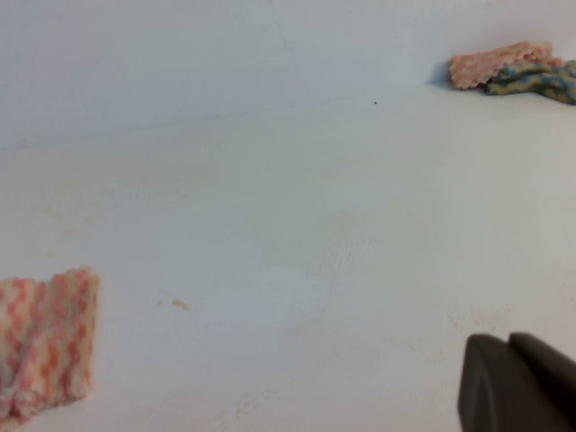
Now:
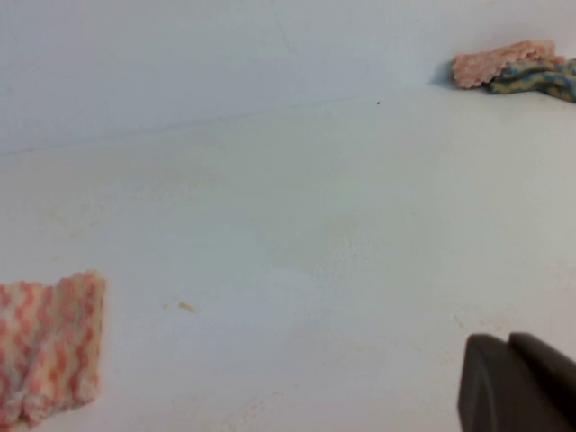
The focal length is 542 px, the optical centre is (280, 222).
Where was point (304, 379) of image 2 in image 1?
[298, 377]
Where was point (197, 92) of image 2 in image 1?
[194, 89]
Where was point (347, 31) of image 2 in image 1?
[345, 30]
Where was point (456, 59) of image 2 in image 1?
[454, 60]
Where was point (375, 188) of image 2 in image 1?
[371, 187]
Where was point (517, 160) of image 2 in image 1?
[513, 161]
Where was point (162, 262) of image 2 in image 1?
[156, 259]
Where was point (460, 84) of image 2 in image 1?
[457, 84]
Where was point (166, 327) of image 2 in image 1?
[160, 324]
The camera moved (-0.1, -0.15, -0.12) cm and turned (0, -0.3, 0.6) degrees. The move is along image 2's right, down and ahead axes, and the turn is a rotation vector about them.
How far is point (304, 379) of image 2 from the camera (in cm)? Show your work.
In image 1: (298, 377)
Lens distortion: small
Corrected for the turn = (298, 377) rotated by (0, 0.3, -0.6) degrees = (302, 377)
Parallax in x = 302 − 304 = -2 px, too small to triangulate
Depth by eye ≈ 28.0 cm
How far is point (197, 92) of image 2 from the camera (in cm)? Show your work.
In image 1: (194, 89)
Lens distortion: small
Corrected for the turn = (194, 89) rotated by (0, 0.3, -0.6) degrees = (196, 90)
Parallax in y = 90 − 92 = -2 px, too small to triangulate
Depth by eye ≈ 51.1 cm
